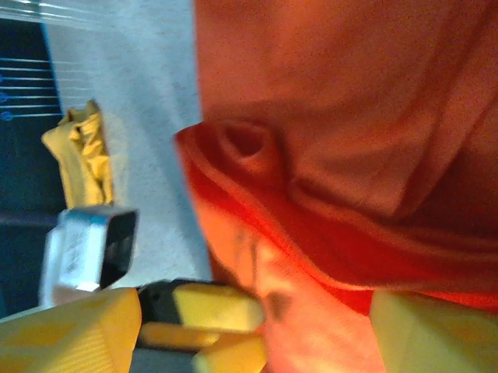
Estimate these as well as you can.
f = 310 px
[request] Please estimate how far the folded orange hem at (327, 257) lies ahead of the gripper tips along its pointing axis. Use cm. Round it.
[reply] 2 cm
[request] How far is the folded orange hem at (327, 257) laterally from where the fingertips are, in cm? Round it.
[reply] Right: 3 cm
